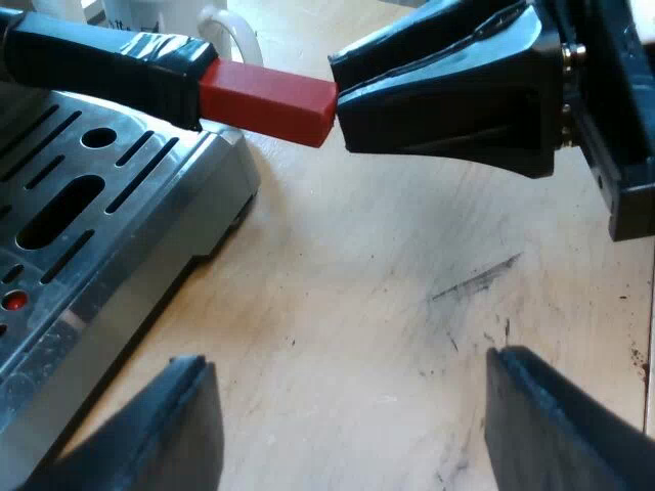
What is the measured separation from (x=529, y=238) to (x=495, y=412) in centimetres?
28.9

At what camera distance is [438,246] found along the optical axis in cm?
37.8

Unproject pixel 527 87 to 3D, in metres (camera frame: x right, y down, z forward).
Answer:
(0.058, -0.053, 0.190)

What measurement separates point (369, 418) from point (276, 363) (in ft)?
0.18

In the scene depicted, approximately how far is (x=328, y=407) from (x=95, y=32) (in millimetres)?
190

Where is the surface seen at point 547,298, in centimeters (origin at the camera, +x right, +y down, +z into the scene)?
(11.9, 2.1, 35.3)

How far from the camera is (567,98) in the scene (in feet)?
0.64

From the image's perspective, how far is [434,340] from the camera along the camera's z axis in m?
0.33

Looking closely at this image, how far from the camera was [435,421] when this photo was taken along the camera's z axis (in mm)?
298

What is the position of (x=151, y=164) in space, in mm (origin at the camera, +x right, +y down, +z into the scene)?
(-98, -52, 334)

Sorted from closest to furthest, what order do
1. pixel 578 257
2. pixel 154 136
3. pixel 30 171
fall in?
pixel 30 171
pixel 154 136
pixel 578 257

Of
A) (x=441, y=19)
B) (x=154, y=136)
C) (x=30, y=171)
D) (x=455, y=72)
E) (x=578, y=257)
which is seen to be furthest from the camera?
(x=578, y=257)

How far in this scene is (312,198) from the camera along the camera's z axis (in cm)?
40.4

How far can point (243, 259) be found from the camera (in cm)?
36.5

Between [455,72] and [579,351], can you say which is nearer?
[455,72]

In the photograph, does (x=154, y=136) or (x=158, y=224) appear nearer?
(x=158, y=224)

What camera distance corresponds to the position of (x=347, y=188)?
41.2cm

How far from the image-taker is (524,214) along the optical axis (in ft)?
1.31

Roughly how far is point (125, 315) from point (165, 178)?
77 millimetres

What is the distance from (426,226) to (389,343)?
9.4 cm

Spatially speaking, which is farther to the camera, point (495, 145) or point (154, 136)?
point (154, 136)

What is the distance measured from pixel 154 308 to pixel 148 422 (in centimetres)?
25.8

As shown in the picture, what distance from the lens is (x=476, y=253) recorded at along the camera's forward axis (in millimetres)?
375
